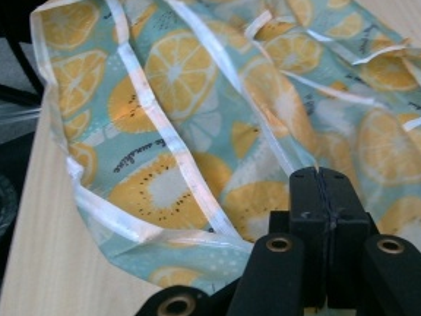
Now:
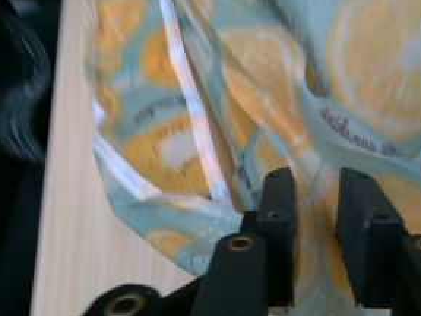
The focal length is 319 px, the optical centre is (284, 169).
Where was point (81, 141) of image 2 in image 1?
[34, 276]
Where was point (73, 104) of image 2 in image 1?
[31, 243]
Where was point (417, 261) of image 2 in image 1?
on the gripper
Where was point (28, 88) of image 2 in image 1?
out of view
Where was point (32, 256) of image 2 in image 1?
out of view
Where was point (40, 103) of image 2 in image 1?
[2, 238]
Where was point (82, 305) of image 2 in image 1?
out of view
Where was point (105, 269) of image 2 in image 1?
out of view
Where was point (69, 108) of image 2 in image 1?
[27, 247]
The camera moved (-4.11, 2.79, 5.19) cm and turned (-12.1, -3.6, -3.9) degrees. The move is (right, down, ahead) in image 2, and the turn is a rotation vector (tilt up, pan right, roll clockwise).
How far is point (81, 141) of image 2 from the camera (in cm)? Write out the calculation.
Match in image 1: (34, 276)
Lens distortion: small
Without the rotation = (34, 276) rotated by (12.1, 3.6, 3.9) degrees = (70, 187)
Shift in y = 187 - 141 = 46 px
Pixels from centre = 187 - 169 = 18 px
Depth = (focal length × move down - pixels from centre × move ahead) / shift = (319 × 2.79 - 18 × 5.19) / 46 = (890.01 - 93.42) / 46 = 796.59 / 46 = 17.3 cm
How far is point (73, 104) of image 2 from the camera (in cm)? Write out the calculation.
Match in image 1: (31, 243)
Lens distortion: small
Without the rotation = (31, 243) rotated by (12.1, 3.6, 3.9) degrees = (65, 157)
Shift in y = 157 - 104 = 53 px
Pixels from centre = 157 - 169 = -12 px
Depth = (focal length × move down - pixels from centre × move ahead) / shift = (319 × 2.79 - (-12) × 5.19) / 53 = (890.01 - (-62.28)) / 53 = 952.29 / 53 = 18.0 cm
